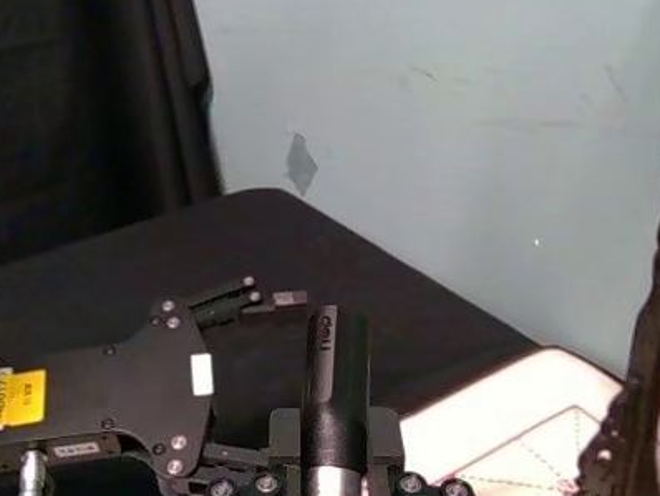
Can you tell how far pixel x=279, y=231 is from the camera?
0.678 m

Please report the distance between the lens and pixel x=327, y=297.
0.563 m

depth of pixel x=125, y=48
0.812 m

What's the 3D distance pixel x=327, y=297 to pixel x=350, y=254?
0.071 m

